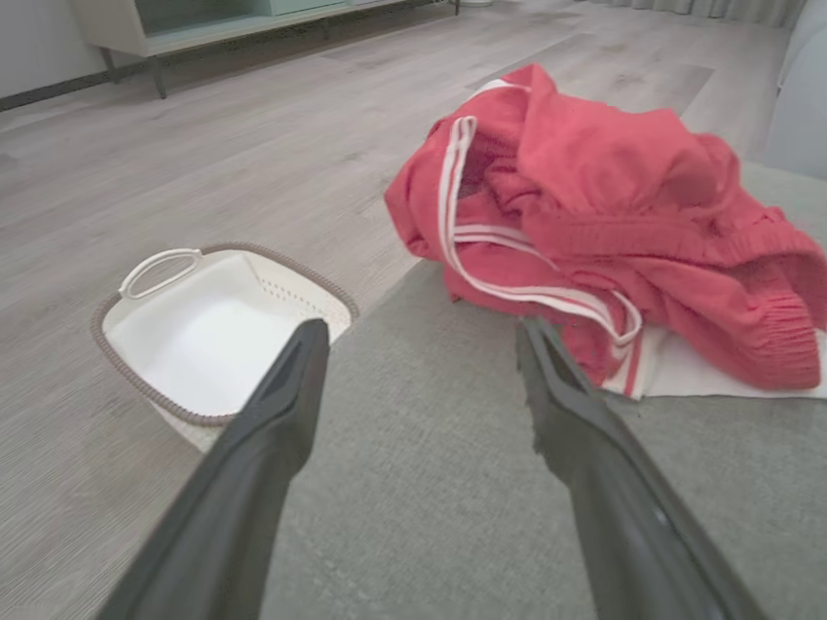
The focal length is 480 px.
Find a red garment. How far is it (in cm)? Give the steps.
Pixel: (590, 207)
Edge pixels: (434, 127), (817, 356)
Size in the image = √((817 - 434)² + (356 - 127)²) = 446 px
Actual size ≈ 20.6 cm
Distance from the camera = focal length · actual size / size in the image = 480 · 20.6 / 446 = 22.2 cm
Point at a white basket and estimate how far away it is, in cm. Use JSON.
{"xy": [192, 334], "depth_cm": 63.5}
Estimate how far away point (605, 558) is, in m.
0.064
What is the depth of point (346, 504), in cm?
19.4
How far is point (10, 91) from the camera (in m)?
1.540
